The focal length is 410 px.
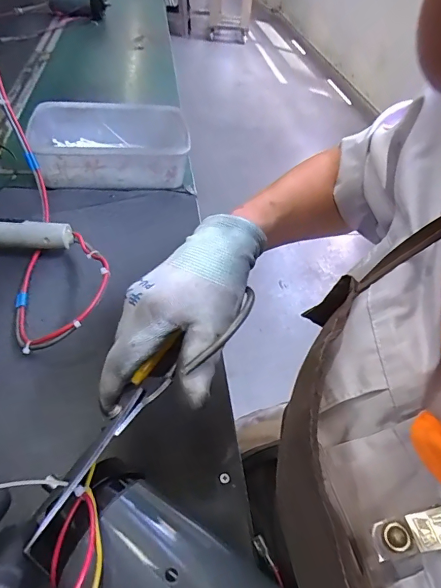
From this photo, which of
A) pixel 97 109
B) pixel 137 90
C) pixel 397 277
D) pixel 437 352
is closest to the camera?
pixel 437 352

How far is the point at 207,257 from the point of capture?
0.28 metres

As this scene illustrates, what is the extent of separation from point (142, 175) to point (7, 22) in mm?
1290

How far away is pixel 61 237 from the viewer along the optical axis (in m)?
0.47

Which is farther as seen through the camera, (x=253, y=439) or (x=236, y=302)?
(x=253, y=439)

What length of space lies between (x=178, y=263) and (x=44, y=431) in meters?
0.19

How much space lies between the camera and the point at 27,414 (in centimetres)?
34.7

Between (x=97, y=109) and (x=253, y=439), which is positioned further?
(x=97, y=109)

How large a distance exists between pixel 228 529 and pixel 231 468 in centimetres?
4.5

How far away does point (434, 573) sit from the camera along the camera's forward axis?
13.7cm

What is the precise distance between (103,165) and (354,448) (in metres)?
0.51

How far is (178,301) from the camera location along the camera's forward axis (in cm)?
26.7

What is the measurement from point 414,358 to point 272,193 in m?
0.19

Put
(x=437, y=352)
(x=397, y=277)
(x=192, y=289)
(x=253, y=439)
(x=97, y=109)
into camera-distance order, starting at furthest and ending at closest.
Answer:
(x=97, y=109) → (x=253, y=439) → (x=192, y=289) → (x=397, y=277) → (x=437, y=352)

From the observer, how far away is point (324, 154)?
0.39m

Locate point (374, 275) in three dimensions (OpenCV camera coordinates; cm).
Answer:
(8.4, -1.0, 22.3)

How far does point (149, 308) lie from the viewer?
0.875 ft

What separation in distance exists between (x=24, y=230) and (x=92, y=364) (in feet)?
0.61

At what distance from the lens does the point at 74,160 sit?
564mm

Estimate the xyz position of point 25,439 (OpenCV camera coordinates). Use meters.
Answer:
(-0.162, 0.121, 0.334)

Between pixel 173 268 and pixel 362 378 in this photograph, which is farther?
pixel 173 268

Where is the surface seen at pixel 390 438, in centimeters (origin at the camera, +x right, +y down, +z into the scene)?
(7.9, 6.7, 18.9)

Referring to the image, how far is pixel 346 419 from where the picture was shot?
0.662 feet
